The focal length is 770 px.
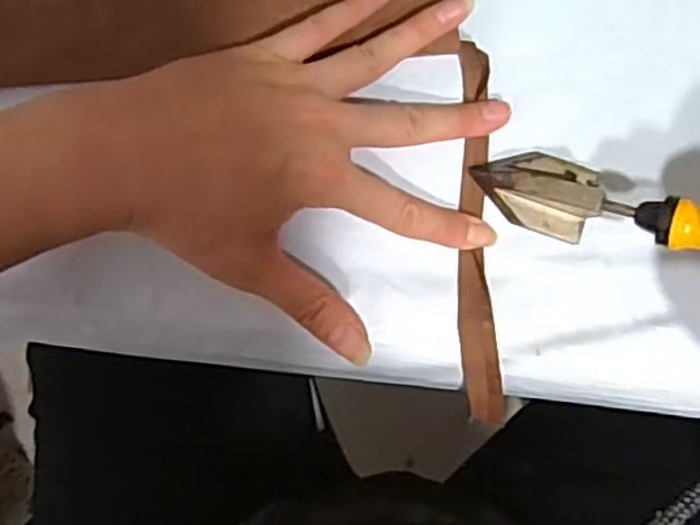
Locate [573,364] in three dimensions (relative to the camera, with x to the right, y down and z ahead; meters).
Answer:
(0.101, 0.044, 0.361)

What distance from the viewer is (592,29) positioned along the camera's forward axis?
0.352m

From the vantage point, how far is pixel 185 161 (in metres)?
0.279

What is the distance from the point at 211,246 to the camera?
0.969 ft

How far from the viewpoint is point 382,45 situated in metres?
0.330

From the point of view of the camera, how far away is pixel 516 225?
354mm

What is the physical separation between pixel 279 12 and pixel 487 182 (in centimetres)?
12.5

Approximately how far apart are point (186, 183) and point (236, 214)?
0.077 ft

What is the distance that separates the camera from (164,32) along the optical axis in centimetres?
33.7

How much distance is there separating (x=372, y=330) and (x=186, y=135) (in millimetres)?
128

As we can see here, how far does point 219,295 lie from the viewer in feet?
1.161

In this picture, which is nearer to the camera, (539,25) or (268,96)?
(268,96)

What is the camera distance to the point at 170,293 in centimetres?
35.3

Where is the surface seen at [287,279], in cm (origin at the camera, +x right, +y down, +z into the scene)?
(-2.6, 0.5, 31.5)

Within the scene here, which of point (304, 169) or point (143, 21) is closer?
point (304, 169)

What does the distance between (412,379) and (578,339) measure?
0.078 metres

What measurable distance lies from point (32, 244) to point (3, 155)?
0.033 m

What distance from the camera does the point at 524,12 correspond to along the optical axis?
35.1 cm

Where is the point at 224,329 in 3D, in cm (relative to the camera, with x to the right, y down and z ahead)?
(-5.8, 2.9, 36.1)

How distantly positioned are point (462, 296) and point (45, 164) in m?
0.187
